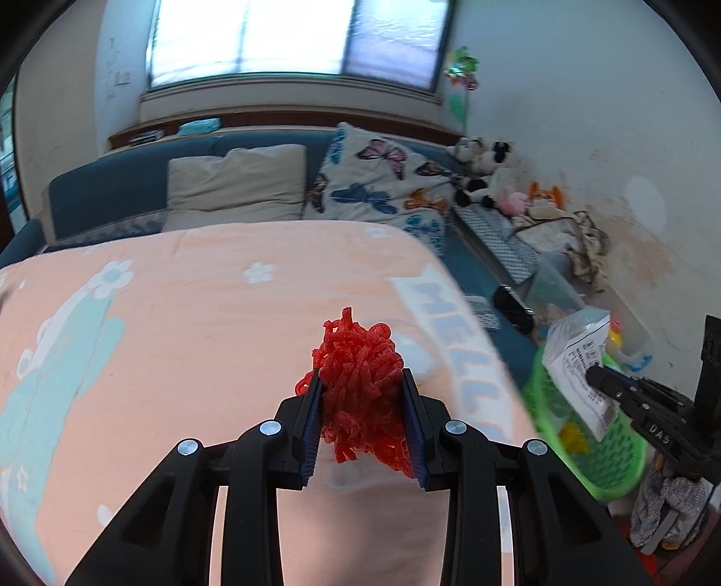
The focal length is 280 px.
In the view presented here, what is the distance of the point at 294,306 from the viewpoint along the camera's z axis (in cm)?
32.6

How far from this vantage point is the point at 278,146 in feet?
3.042

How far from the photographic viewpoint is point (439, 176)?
3.545ft

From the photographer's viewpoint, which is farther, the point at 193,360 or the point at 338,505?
the point at 193,360

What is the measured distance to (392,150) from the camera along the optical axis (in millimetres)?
990

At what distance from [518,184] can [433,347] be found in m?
1.107

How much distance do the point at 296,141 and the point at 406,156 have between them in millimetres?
457

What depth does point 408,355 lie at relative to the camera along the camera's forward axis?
29.9cm

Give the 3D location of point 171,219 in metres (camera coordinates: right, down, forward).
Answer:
(-0.759, -0.350, 0.891)

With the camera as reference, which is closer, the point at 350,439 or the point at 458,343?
the point at 350,439

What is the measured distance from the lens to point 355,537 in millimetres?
158

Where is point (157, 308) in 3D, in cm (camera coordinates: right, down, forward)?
(-25.4, 0.3, 28.2)

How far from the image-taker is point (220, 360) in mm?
253

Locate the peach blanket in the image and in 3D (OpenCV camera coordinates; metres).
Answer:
(189,324), at (-0.197, 0.021, 0.276)

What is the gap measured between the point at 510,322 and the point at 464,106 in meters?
1.180

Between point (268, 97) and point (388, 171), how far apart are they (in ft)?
3.474

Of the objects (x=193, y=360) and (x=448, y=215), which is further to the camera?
(x=448, y=215)

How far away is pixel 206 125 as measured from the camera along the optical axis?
915 millimetres
